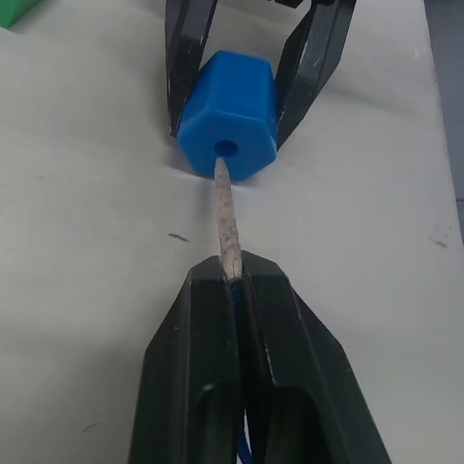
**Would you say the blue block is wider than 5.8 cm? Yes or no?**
no

